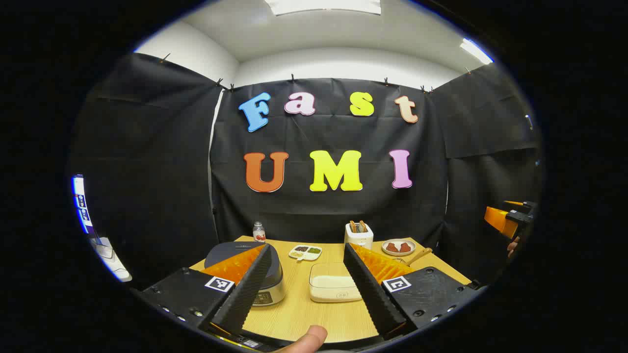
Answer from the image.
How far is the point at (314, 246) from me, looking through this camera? 78.8 centimetres
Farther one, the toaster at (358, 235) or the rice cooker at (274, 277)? the toaster
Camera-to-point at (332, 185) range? 94.3 centimetres
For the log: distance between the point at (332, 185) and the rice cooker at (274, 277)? 71.3 centimetres
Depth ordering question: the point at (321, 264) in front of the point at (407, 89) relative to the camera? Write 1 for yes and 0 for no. 1
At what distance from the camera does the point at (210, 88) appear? 82.2 centimetres
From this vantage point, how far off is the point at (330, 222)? 93.3 centimetres
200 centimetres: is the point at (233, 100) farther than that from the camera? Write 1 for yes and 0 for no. 0
